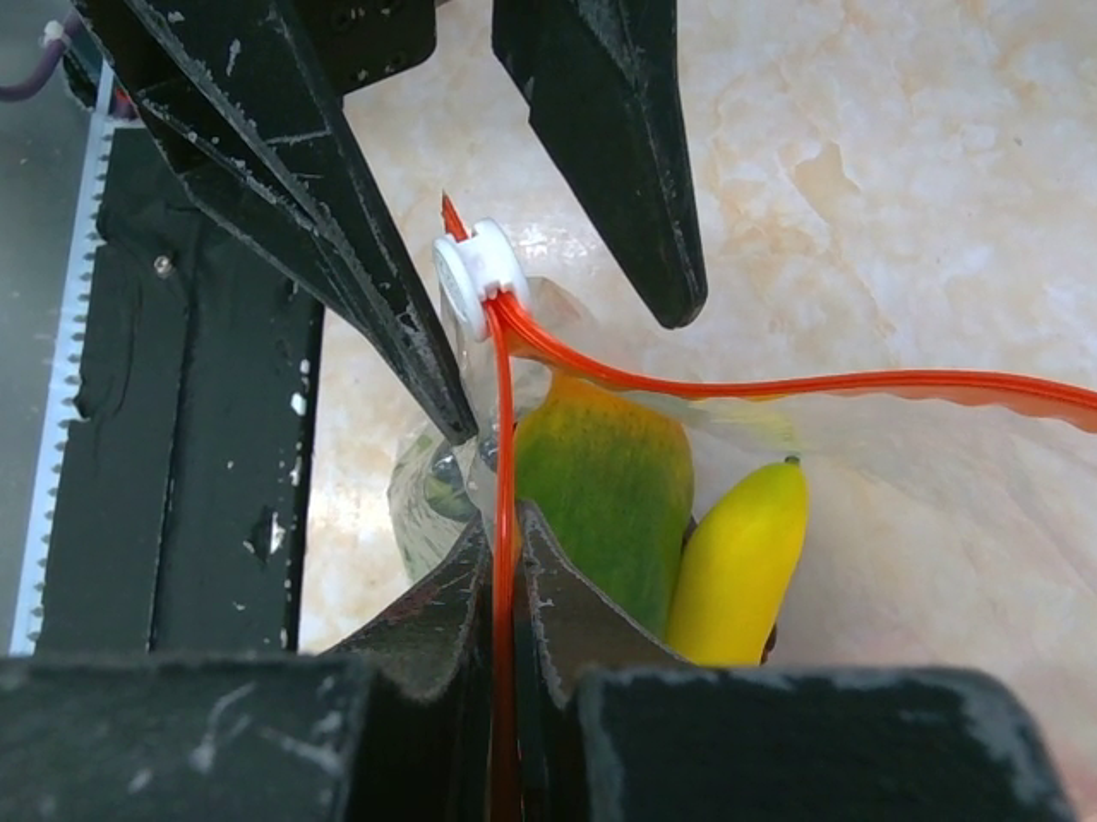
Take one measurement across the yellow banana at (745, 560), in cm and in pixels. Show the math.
True size ≈ 3.1 cm
Opposite edges: (690, 540), (791, 578)
Size in the image = √((791 − 690)² + (578 − 540)²) = 108 px
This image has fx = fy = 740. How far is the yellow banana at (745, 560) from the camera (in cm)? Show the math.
Depth = focal length × true size ÷ size in the image = 740 × 3.1 ÷ 108 = 21.2 cm
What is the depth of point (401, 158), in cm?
37.7
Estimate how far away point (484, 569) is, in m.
0.107
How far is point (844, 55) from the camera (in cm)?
37.3
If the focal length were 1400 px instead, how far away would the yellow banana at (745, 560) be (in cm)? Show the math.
Depth = focal length × true size ÷ size in the image = 1400 × 3.1 ÷ 108 = 40.2 cm
